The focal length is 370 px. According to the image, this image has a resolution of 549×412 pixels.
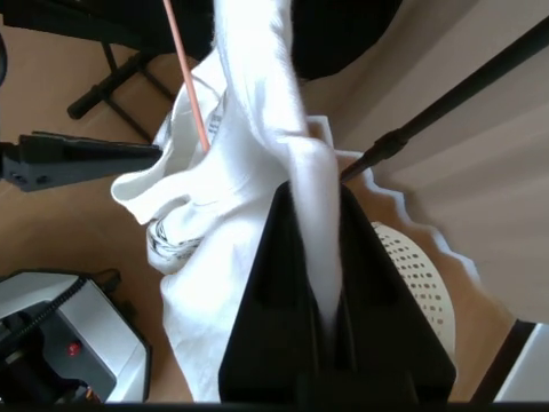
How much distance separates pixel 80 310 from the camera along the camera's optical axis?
907 millimetres

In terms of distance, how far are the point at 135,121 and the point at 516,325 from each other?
1642 millimetres

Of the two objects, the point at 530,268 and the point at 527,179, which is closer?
the point at 527,179

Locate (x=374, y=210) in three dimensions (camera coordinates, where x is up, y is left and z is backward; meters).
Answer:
(-0.016, -0.381, -1.383)

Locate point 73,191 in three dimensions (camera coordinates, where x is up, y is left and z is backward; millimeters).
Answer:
(46, 652, -1212)

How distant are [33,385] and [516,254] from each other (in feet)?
4.54

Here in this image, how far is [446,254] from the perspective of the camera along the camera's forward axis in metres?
1.43

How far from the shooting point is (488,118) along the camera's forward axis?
827 millimetres

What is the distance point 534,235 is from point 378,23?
2.719 feet

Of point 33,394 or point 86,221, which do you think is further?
point 86,221

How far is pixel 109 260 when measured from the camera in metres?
1.19

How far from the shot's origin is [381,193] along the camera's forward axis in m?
1.40

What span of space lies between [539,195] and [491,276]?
563mm

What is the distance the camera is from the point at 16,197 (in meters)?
1.17

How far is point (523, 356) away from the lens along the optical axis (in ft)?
4.28

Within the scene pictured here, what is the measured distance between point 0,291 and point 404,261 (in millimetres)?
1077

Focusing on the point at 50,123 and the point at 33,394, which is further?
the point at 50,123

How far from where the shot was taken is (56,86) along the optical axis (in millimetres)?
1260

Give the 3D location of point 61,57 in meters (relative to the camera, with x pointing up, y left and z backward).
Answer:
(0.514, 0.738, -1.285)

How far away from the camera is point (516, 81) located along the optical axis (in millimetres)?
720

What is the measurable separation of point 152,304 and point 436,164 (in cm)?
98.0
